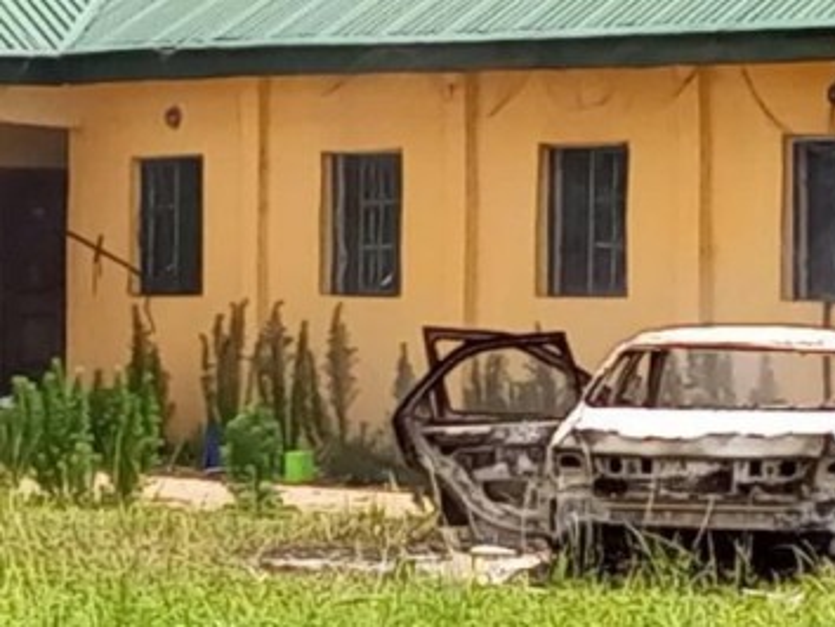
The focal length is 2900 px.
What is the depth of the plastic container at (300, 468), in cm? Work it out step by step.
Endpoints: (299, 449), (299, 483)
Actual size ≈ 25.8 cm
Apparent size = 483 − 449 = 34 px
Distance = focal length × actual size / apparent size = 2900 × 25.8 / 34 = 2200.6 cm
